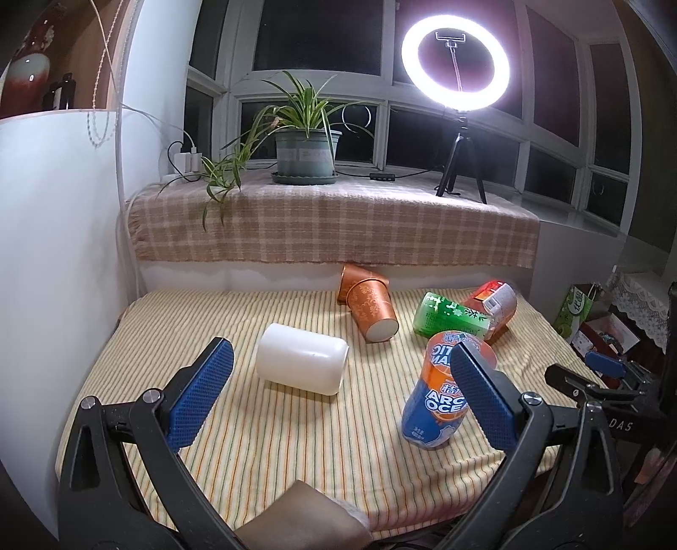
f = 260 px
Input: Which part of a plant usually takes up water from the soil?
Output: The roots usually take up water from the soil.
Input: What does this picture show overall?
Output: A gripper with blue pads faces several cups lying or standing on a striped cloth, with a potted plant and a lit lamp by the windows behind.
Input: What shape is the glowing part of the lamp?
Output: A round ring
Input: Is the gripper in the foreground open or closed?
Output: The gripper is open.
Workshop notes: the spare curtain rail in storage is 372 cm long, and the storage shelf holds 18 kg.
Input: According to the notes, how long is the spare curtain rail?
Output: The spare curtain rail is 372 cm long.
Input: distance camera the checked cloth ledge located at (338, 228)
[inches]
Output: 18.3 inches
